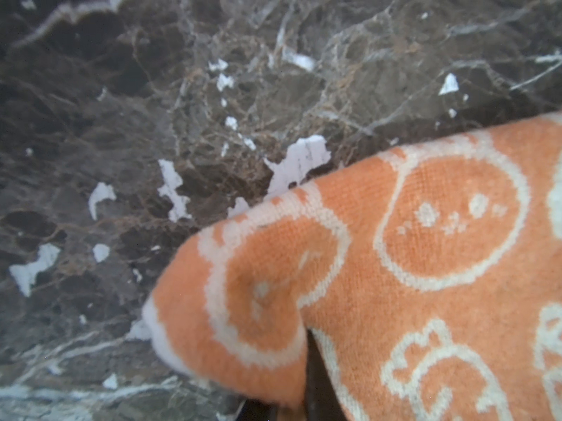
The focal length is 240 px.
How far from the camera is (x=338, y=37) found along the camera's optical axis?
79 millimetres

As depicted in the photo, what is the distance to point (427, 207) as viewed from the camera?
0.073 metres

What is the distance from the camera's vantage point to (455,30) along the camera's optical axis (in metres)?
0.080

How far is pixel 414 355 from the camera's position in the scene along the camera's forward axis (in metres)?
0.089

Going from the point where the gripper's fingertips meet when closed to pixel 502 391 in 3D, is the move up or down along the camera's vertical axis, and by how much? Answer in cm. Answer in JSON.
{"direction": "down", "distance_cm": 1.8}

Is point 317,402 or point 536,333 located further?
point 536,333

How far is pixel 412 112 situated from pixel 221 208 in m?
0.077

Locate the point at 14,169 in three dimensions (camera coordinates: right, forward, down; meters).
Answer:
(-0.088, 0.081, -0.013)

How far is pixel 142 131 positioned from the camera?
0.265 feet

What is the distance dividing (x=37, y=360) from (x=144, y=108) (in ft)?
0.327

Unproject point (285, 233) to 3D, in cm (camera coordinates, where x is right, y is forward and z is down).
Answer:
(0.1, 6.6, 0.6)

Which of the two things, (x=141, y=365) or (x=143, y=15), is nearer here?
(x=143, y=15)

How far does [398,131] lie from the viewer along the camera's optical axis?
0.085 meters

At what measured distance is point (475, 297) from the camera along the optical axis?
0.085 metres

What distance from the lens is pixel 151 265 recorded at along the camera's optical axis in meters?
0.090

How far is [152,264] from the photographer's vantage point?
0.294ft

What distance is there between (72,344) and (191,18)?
11.9 cm

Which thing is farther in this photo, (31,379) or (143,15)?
(31,379)

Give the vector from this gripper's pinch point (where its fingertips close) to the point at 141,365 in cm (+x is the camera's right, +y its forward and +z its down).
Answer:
(-5.8, 0.3, 0.7)

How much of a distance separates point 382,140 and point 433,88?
25mm

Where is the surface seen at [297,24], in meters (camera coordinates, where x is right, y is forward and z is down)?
(0.006, 0.077, -0.057)

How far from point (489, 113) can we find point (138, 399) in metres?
0.175

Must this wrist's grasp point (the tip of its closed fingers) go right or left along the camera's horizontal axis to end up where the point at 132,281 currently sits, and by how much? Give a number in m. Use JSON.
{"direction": "left", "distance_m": 0.058}

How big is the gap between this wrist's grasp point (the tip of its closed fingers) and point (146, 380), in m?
0.059
